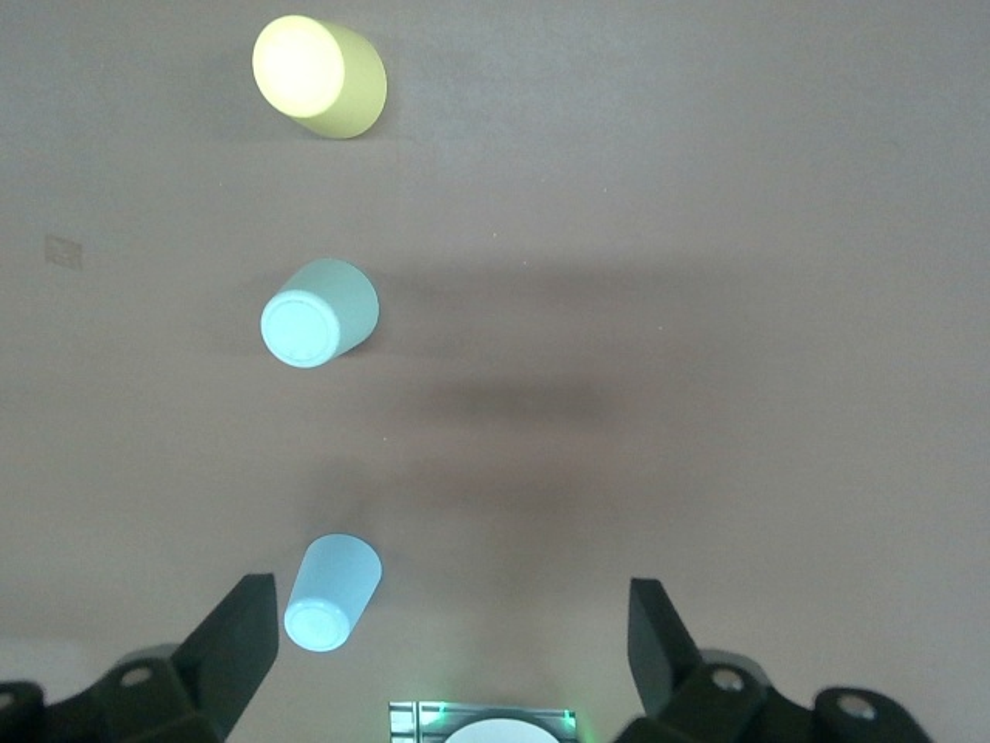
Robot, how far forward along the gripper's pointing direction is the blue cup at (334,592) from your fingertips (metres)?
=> approximately 0.33 metres
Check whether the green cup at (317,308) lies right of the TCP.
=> no
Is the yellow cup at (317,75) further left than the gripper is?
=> yes
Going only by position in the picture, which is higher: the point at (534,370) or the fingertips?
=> the point at (534,370)
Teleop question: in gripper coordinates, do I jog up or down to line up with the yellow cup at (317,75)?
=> up
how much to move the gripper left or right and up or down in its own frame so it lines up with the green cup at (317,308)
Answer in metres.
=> 0.11 metres left, 0.08 metres up
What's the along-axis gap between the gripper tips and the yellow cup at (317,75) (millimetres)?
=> approximately 226 millimetres
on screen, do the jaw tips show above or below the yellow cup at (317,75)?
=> below
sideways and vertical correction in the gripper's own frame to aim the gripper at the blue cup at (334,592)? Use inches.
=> 5 inches left, 6 inches down
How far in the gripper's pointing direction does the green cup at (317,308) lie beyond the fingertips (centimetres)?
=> approximately 26 centimetres
